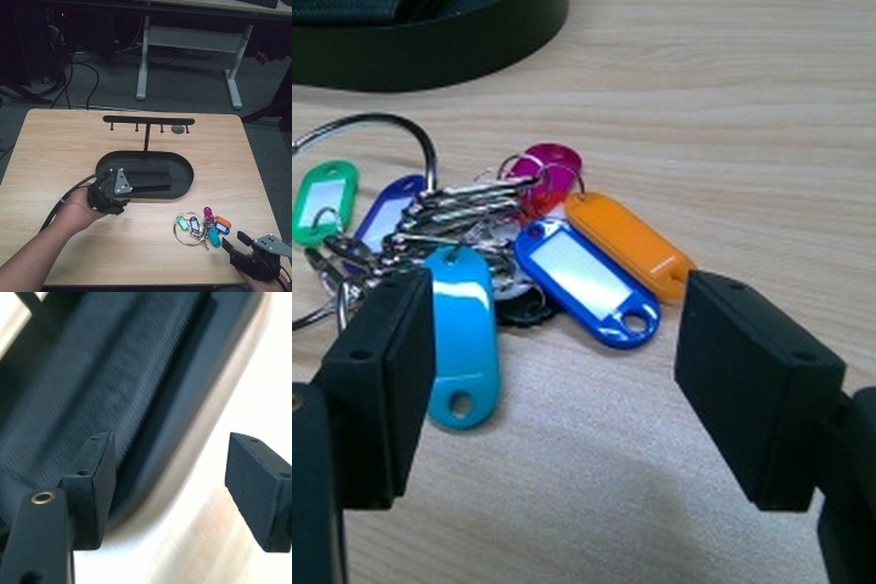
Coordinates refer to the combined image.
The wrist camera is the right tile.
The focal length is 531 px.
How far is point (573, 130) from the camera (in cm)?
21.2
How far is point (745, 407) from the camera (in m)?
0.078
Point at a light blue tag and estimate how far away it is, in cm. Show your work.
Pixel: (463, 329)
Edge pixels: (459, 248), (466, 428)
Span in pixels = √((466 - 459)² + (428 - 248)²) = 180 px
Actual span ≈ 4.7 cm
Depth = focal length × actual span / span in pixels = 531 × 4.7 / 180 = 13.9 cm
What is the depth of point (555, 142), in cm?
20.8
